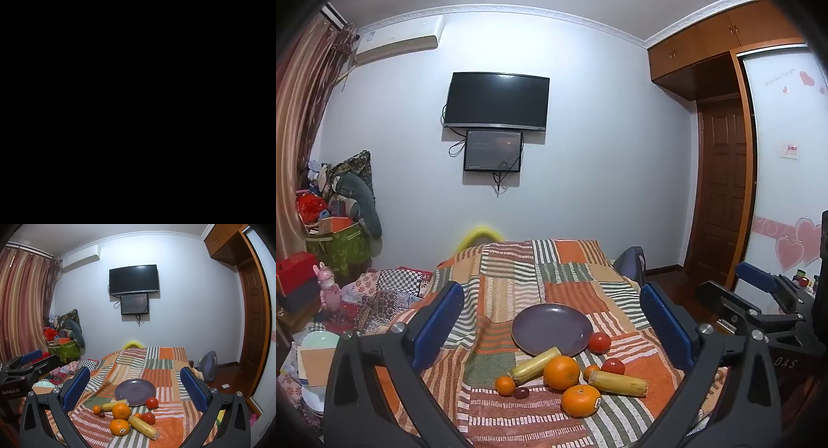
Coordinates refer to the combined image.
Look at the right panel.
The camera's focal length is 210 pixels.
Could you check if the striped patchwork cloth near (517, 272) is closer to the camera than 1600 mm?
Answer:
yes
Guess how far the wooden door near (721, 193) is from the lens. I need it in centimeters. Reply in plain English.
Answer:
The depth of the wooden door near (721, 193) is 160.3 cm.
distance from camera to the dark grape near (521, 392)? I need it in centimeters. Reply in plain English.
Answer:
The camera sees the dark grape near (521, 392) at a depth of 27.4 cm.
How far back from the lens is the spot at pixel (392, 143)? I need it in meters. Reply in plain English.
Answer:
The camera is separated from the spot at pixel (392, 143) by 1.156 m.
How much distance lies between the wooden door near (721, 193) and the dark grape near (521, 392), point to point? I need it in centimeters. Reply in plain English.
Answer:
The straight-line distance between the wooden door near (721, 193) and the dark grape near (521, 392) is 226.0 cm.
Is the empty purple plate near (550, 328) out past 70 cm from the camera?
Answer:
no
